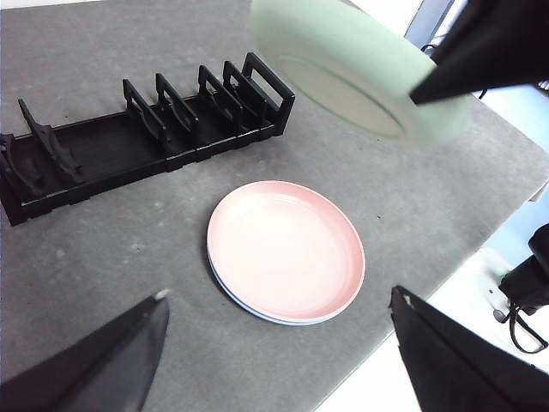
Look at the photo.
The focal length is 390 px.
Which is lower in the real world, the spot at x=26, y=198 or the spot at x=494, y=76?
spot at x=26, y=198
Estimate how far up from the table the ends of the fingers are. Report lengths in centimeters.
31
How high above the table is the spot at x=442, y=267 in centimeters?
0
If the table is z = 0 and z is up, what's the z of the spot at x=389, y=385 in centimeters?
0
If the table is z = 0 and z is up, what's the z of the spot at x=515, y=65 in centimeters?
36
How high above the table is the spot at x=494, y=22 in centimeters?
37
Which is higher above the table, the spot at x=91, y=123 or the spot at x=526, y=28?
spot at x=526, y=28
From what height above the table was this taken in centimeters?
42
